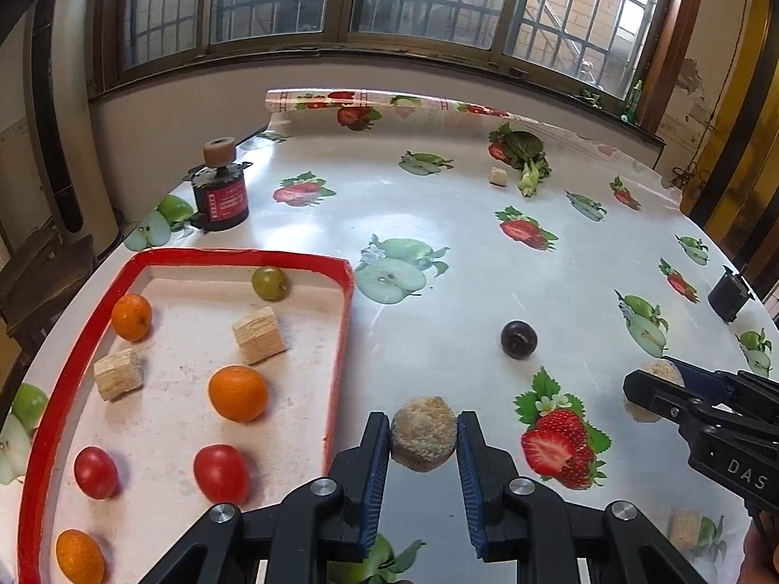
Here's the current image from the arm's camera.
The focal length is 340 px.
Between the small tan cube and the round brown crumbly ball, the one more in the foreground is the round brown crumbly ball.
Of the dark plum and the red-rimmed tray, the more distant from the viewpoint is the dark plum.
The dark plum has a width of 2.9 centimetres.
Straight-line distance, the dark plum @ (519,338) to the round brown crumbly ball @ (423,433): 14.6 centimetres.
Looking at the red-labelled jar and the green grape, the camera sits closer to the green grape.
